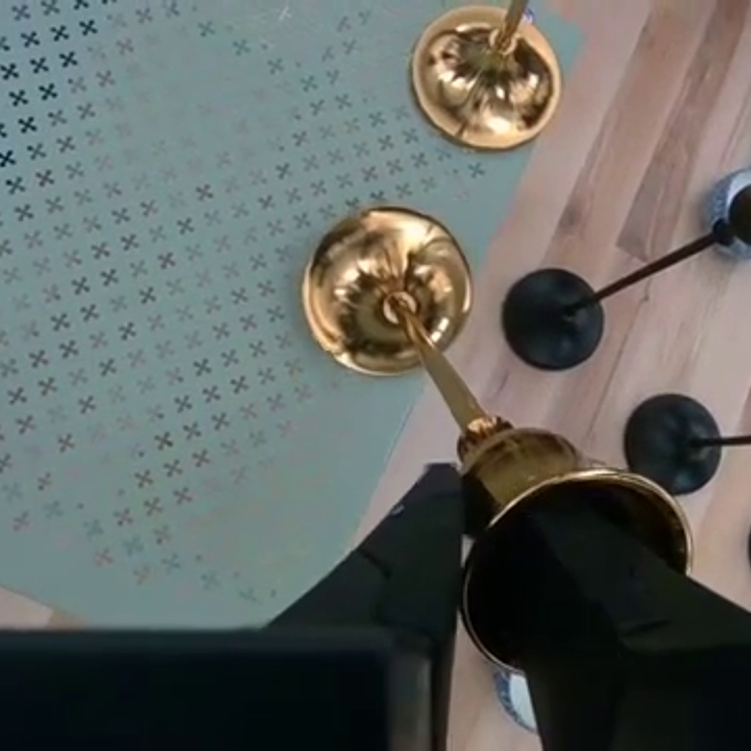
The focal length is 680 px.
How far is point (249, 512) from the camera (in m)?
0.26
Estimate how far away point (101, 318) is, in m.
0.26
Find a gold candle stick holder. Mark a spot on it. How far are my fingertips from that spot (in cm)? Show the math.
Where the fingertips would meet: at (484, 493), depth ≈ 10.9 cm
Gold candle stick holder: at (485, 59), depth ≈ 28.1 cm
Ahead = object depth - fingertip depth = 28.1 - 10.9 = 17.2 cm
Right of the fingertips ≈ 1.7 cm
Down from the fingertips ≈ -15.2 cm
Total distance = √(ahead² + right² + down²) = √(17.2² + 1.7² + (-15.2)²) = 23.0 cm
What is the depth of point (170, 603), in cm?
25.4
